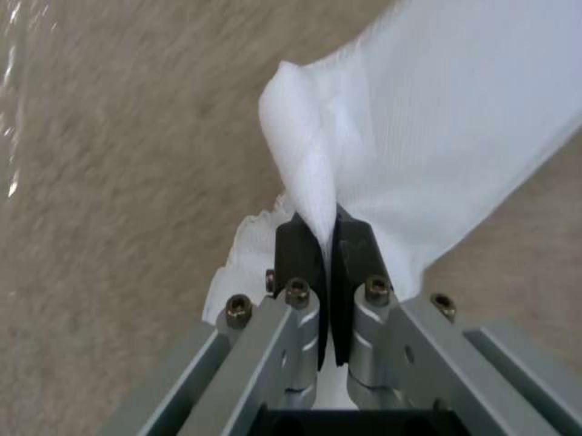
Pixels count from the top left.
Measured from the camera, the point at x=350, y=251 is 0.11 metres away.
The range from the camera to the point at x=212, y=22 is 0.17 metres.
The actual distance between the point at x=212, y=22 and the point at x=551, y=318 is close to 0.21 metres.
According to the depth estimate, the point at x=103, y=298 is 0.15 metres from the camera.
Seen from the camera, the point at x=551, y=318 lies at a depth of 0.15 metres.
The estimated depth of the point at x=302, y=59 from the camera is 0.16 metres.
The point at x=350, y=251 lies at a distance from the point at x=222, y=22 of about 0.12 metres.
